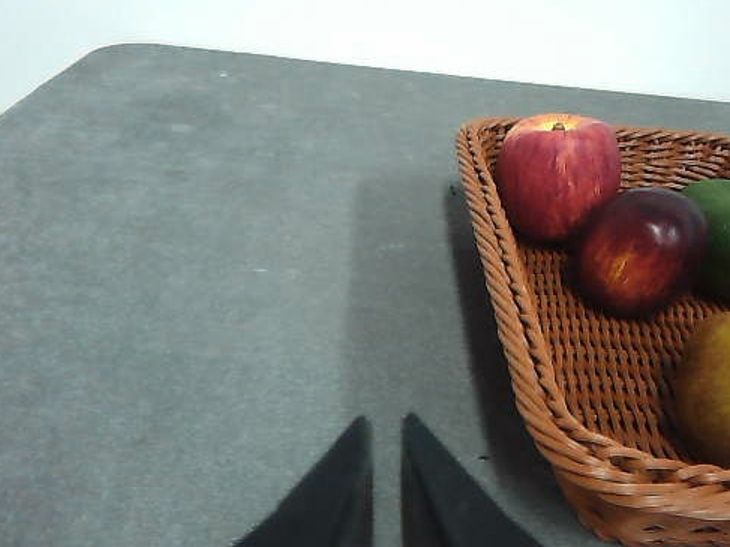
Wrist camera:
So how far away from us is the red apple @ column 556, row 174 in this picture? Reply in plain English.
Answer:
Estimated at 361 mm.
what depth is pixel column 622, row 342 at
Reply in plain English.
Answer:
It's about 326 mm away.
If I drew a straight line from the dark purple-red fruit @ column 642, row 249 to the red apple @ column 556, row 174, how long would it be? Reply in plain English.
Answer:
Around 68 mm, point to point.
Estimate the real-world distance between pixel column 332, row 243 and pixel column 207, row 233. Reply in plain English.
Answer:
72 mm or so.
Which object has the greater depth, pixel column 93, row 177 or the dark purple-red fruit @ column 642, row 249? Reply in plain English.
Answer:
Pixel column 93, row 177 is the farther one.
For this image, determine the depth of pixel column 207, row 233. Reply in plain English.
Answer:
400 mm from the camera.
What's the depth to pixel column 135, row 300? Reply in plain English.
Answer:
I'd say 340 mm.
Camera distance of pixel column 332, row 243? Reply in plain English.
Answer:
The camera is 402 mm from pixel column 332, row 243.
